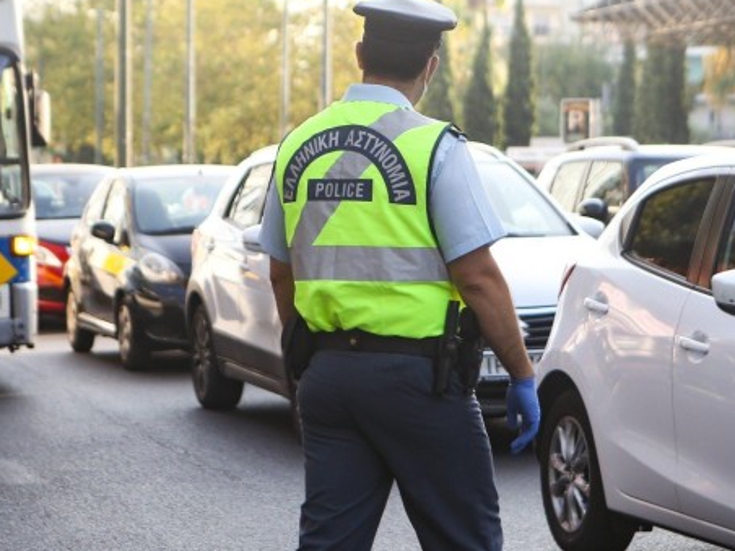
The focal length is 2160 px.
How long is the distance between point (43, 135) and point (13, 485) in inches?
189

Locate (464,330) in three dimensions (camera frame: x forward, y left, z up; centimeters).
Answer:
(492, -22, -13)

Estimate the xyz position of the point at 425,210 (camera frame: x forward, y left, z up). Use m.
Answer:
(4.82, -0.13, 0.15)

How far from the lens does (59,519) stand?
9423 millimetres

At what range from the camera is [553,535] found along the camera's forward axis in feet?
27.2

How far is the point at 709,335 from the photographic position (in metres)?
7.03

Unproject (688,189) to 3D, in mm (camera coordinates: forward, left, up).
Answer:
(7730, -1151, 309)

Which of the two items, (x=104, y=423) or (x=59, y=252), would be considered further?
(x=59, y=252)

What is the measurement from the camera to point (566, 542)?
8115 mm

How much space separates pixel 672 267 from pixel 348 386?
2.91 meters

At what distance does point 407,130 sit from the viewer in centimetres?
484

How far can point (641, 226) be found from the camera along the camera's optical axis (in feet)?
26.2

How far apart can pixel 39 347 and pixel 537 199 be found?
786 cm

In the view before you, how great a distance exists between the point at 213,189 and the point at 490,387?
6.91 metres

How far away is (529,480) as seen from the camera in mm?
10466

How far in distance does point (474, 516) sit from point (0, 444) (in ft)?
25.3

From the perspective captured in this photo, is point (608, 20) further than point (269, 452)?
Yes

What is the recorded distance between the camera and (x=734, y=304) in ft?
21.5

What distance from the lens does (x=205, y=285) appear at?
14.0 m

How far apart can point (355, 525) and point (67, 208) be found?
1836 cm

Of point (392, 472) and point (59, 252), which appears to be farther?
point (59, 252)

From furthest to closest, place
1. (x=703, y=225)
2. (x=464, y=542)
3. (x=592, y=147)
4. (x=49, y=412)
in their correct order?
(x=592, y=147) → (x=49, y=412) → (x=703, y=225) → (x=464, y=542)

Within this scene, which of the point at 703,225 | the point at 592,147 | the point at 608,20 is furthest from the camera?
the point at 608,20
